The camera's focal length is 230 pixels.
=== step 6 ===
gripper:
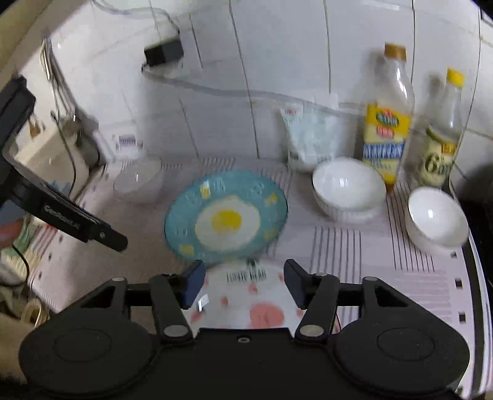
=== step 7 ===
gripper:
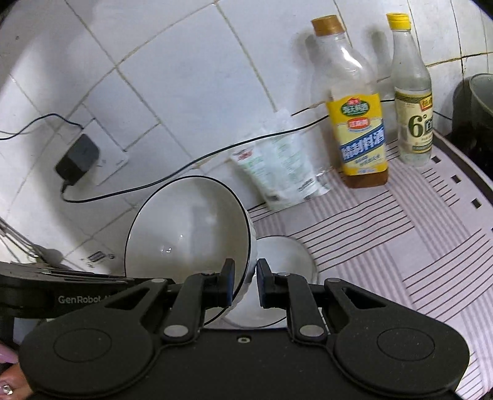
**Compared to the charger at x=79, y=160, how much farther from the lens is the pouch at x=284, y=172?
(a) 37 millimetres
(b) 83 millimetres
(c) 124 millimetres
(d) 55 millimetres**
(b)

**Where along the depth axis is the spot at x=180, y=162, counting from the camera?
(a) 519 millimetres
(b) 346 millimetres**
(b)

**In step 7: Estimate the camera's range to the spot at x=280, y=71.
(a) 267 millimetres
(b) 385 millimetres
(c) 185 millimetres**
(a)

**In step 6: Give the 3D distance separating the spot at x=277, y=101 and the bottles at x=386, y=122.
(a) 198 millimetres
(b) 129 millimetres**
(a)

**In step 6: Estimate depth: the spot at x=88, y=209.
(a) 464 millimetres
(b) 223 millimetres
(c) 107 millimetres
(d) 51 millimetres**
(a)

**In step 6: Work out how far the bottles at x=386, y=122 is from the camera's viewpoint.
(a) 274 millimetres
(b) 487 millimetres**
(a)

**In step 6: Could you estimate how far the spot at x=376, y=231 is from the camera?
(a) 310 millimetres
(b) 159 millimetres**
(a)

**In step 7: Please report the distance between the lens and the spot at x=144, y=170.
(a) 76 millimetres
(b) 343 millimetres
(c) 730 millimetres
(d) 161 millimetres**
(b)

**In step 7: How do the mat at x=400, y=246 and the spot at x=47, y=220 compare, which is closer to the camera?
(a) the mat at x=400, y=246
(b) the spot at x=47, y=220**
(a)

